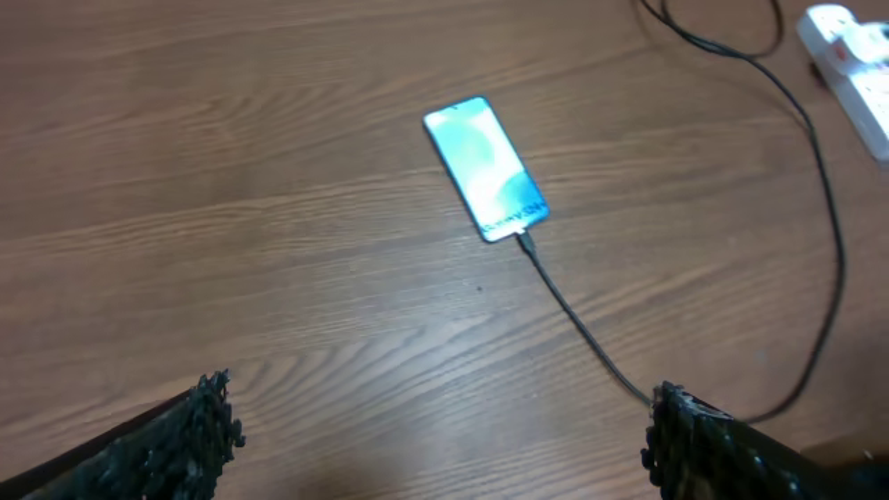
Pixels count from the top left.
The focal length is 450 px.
The gripper tips — how far from the phone at (x=504, y=200)? No need to be exact.
38 cm
